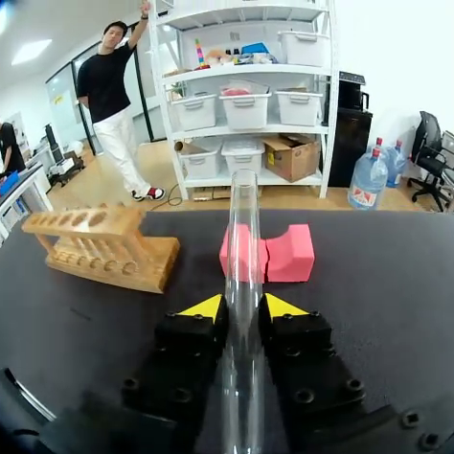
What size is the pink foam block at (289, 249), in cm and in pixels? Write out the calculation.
True size ≈ 5.3 cm
Edge pixels: (289, 225), (291, 281)
Size in pixels = √((291 - 289)² + (281 - 225)²) = 56 px
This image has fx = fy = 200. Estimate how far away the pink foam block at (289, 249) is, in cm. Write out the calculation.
Distance = focal length × true size / size in pixels = 200 × 5.3 / 56 = 18.9 cm
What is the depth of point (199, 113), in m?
1.170
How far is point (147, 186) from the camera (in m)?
1.656
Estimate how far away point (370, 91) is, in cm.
126.8
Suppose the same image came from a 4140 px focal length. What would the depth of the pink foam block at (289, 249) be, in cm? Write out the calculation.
Distance = focal length × true size / size in pixels = 4140 × 5.3 / 56 = 391.8 cm
